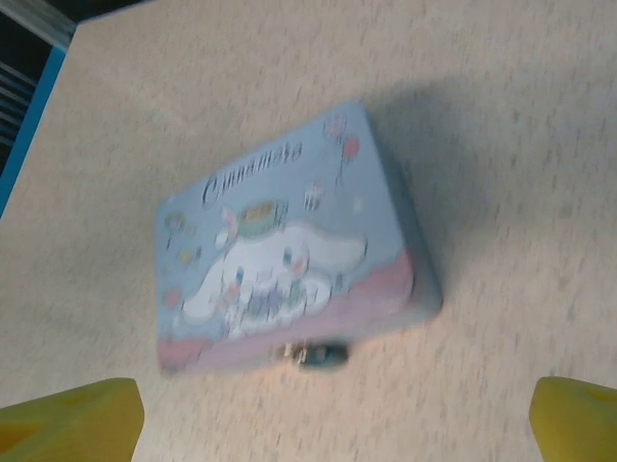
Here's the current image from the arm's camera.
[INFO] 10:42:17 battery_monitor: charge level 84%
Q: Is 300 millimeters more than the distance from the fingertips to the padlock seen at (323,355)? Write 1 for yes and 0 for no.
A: 1
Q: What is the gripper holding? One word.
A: Nothing
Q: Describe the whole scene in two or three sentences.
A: A light blue and pink box with a white, long-eared cartoon character on its lid sits on a pale, speckled surface. A small lock hangs from a clasp at the front of the box. Yellow gripper fingers show at the lower left and right edges, and there is a dark area with a blue edge at the upper left.
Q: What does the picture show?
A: It shows a blue and pink cartoon-decorated box with a small lock on a speckled light surface, seen between two yellow gripper fingers.
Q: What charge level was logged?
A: 84%
